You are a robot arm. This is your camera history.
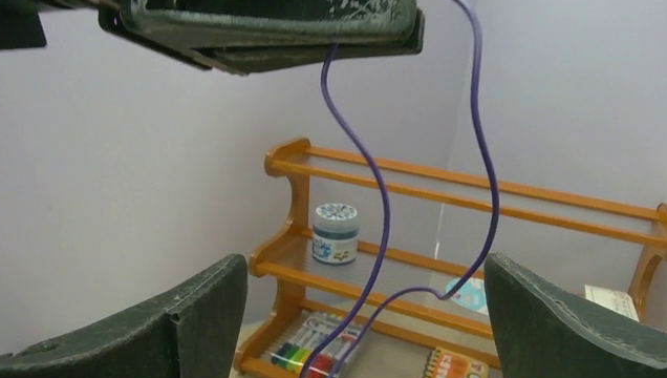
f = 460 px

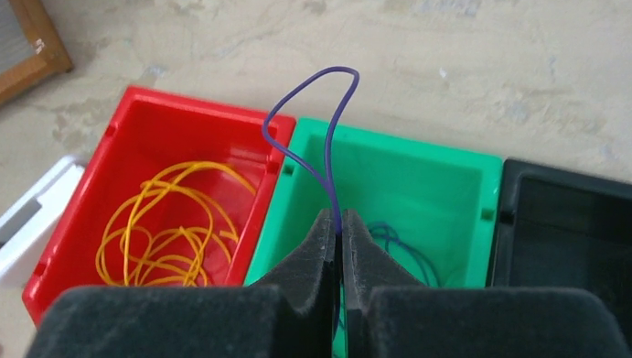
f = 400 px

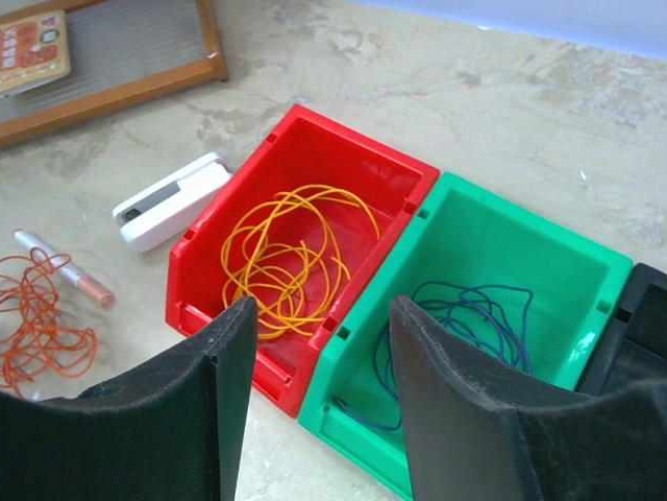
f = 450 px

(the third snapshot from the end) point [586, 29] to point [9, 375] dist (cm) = 70.0
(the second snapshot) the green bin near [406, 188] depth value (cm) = 25.9
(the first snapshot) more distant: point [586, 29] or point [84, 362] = point [586, 29]
